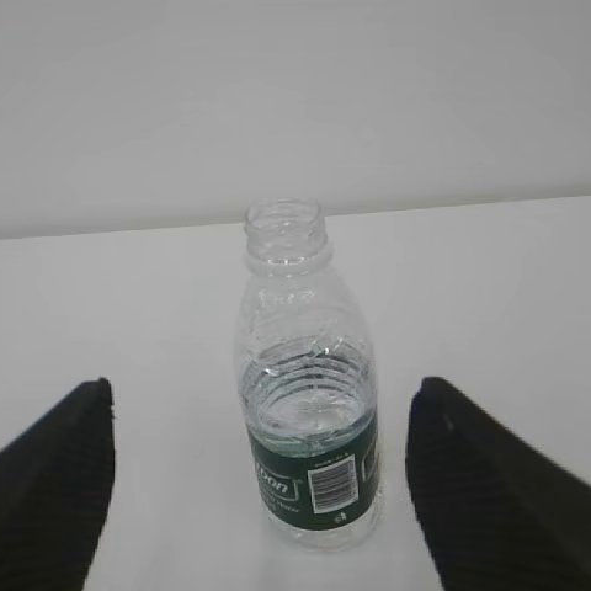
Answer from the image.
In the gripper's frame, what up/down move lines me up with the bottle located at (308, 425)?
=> 8.2 centimeters down
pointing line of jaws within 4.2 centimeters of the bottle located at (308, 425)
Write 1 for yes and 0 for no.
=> 0
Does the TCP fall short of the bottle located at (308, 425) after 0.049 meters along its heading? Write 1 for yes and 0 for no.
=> 1
